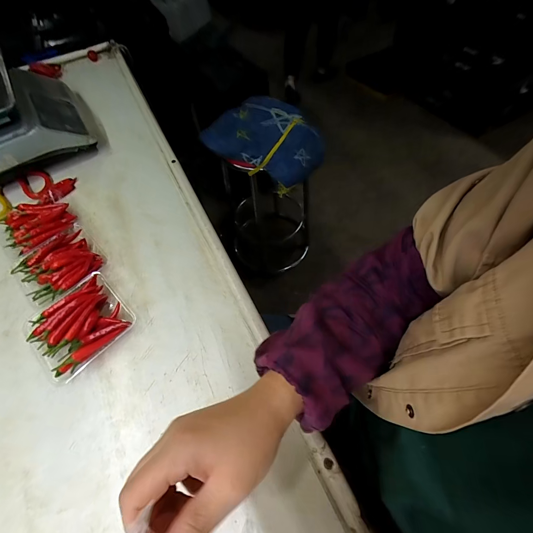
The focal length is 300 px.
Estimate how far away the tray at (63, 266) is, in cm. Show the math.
Opposite edges: (31, 300), (101, 253)
Actual span ≈ 13.5 cm
Span in pixels = √((101 − 31)² + (300 − 253)²) = 84 px
Depth = focal length × actual span / span in pixels = 300 × 13.5 / 84 = 48.2 cm
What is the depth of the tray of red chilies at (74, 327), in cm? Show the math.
Opposite edges: (41, 356), (117, 295)
Actual span ≈ 13.6 cm
Span in pixels = √((117 − 41)² + (356 − 295)²) = 97 px
Depth = focal length × actual span / span in pixels = 300 × 13.6 / 97 = 42.1 cm
